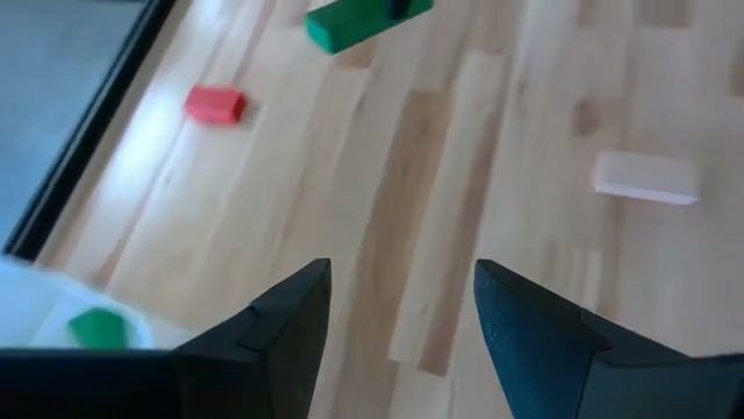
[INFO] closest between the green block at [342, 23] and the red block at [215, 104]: The green block
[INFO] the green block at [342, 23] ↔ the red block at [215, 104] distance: 22.7 cm
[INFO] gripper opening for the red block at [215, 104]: 3.6 cm
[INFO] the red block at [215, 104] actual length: 6.2 cm
